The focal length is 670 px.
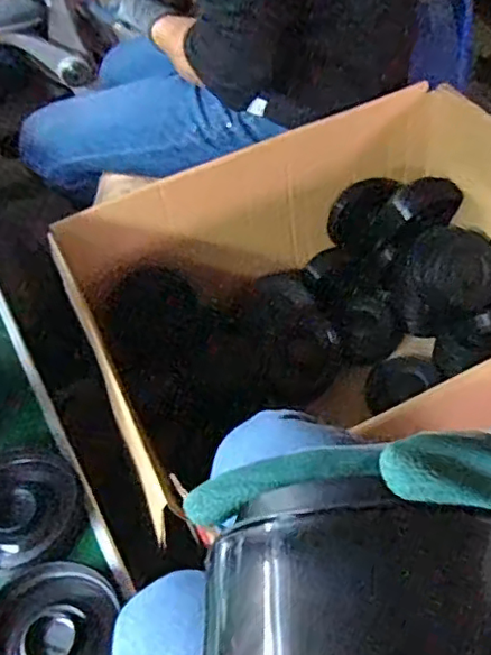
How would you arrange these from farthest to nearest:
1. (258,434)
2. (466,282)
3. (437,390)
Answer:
(466,282), (437,390), (258,434)

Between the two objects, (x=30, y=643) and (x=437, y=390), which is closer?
(x=30, y=643)

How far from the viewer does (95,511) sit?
62.6 cm

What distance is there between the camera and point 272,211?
3.455 feet

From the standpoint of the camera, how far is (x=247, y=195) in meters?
1.02

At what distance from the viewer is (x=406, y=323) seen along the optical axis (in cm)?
109.7

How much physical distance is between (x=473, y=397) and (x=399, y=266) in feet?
1.54

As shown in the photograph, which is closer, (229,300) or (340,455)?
(340,455)

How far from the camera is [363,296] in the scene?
110.6 centimetres

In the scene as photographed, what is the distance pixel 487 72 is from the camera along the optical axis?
208.9cm

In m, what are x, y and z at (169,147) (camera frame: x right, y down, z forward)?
(-0.114, -0.278, 1.085)

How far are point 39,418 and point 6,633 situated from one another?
0.720ft

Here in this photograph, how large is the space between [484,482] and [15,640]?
0.48 metres

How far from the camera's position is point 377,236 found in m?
1.08

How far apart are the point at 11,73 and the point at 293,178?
90.6 centimetres

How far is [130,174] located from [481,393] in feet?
2.38

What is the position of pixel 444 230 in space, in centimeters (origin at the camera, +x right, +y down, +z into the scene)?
(32.1, -15.2, 106.0)

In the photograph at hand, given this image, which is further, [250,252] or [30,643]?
[250,252]

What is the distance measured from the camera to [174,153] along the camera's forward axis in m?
1.09

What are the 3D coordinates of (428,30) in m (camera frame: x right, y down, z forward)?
(0.449, -0.711, 1.643)

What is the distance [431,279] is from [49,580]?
2.477ft

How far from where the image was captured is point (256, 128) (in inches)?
40.29

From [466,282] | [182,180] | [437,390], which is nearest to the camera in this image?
[437,390]
